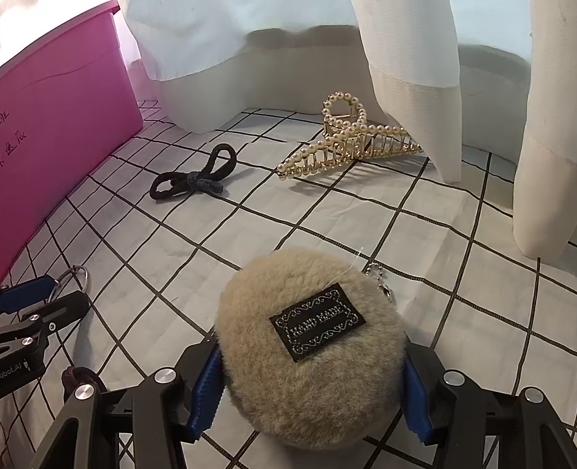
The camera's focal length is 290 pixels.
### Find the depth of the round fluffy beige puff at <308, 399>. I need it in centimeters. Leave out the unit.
8

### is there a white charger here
No

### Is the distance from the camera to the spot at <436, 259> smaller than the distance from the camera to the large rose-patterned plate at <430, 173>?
Not in view

